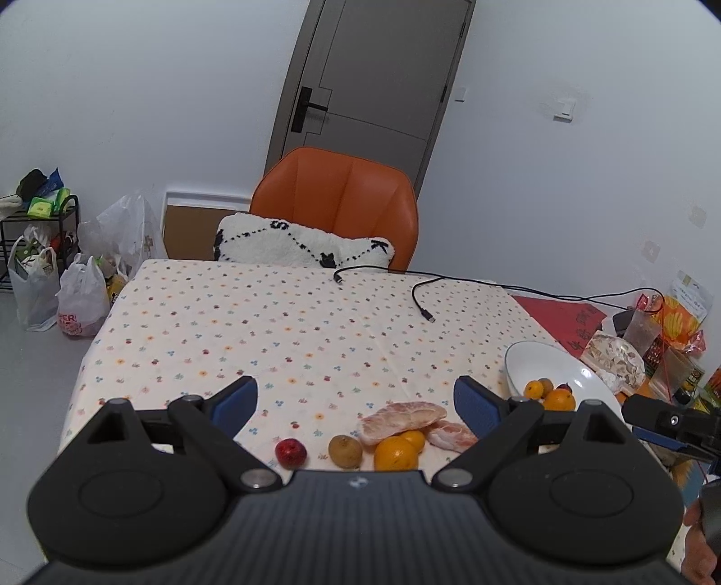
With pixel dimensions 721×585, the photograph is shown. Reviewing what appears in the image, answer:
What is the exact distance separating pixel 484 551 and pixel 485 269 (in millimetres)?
1454

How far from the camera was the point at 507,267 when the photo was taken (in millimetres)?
1269

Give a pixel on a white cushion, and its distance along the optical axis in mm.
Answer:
(302, 245), 854 mm

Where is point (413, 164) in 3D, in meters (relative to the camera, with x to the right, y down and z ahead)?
(0.313, -0.777, 1.772)

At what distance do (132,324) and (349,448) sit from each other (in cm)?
27.1

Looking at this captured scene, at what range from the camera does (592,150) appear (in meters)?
0.865

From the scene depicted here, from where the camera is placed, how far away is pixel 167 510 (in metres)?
0.044

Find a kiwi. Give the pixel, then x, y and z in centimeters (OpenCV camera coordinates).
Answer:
(345, 450), at (-1.0, 11.6, 24.4)

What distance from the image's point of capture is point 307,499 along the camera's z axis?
0.176 ft

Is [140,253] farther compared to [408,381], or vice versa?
[140,253]

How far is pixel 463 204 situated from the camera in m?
1.525

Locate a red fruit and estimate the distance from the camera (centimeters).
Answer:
(291, 452), 23.2 centimeters

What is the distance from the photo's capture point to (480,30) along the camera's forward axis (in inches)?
50.77

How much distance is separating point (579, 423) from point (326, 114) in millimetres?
1711

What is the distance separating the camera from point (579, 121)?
89.4 centimetres

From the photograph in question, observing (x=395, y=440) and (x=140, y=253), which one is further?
(x=140, y=253)

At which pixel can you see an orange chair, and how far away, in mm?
[336,203], 958 mm

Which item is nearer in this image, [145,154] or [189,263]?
[189,263]

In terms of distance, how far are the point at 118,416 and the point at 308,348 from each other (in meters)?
0.299

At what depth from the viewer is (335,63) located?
1.337m

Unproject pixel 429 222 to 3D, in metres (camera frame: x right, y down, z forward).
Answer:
(0.385, -0.430, 1.768)

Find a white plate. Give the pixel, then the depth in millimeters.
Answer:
(523,360), 422 millimeters
